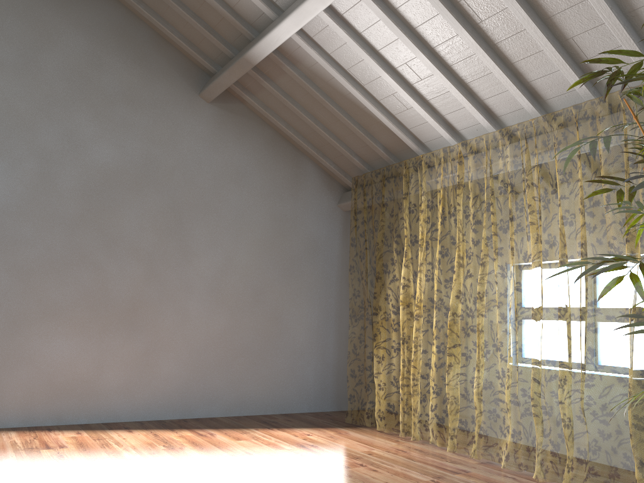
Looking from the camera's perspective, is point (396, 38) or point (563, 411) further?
point (563, 411)

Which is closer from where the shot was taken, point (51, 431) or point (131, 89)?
point (51, 431)

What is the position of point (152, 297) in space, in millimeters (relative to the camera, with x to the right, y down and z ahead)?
(-1617, 537, 5320)

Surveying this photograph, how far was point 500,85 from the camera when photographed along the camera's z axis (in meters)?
4.24

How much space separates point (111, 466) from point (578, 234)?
9855 mm

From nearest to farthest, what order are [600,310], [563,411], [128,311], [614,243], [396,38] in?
1. [396,38]
2. [128,311]
3. [614,243]
4. [600,310]
5. [563,411]

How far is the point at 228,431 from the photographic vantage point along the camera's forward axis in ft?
16.0

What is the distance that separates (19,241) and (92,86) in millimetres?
1579

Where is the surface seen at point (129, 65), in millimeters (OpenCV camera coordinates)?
(-1872, -1713, 5415)

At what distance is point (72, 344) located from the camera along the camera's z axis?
4900 millimetres

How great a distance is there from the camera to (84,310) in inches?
196

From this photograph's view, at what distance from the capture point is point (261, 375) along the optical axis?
5856mm

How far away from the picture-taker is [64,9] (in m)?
5.14

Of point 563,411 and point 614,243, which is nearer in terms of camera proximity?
point 614,243

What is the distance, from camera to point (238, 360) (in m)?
5.73

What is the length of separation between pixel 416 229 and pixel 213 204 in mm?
10584

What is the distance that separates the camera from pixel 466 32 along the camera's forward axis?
3867mm

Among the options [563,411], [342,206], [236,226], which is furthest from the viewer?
[563,411]

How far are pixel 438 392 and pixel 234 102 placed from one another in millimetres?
10285

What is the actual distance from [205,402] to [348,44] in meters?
3.60

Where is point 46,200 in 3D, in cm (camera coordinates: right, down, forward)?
(-242, -36, 490)

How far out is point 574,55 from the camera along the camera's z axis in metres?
3.73

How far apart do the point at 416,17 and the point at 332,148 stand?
7.17 feet
